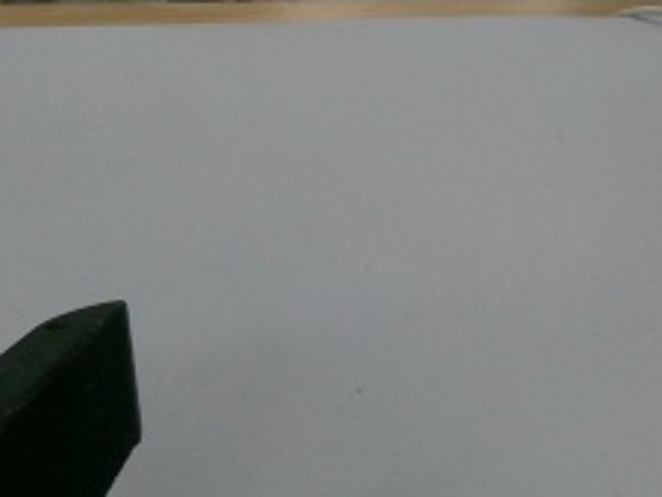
What's the distance from my viewpoint to the surface at x=510, y=477 in cm? Round it. Around 17 cm.
Distance of the surface at x=216, y=222 relative to the surface at x=413, y=142 in cm? Round it. Around 12 cm.
From the camera's point of view, is the surface at x=263, y=230 or the surface at x=413, y=142 farther away? The surface at x=413, y=142.
Camera-to-surface at x=372, y=74 range in cm? Round it. Around 38 cm.
How far is it from the surface at x=504, y=277 over to the surface at x=372, y=74 in cm? Round it. Around 19 cm.
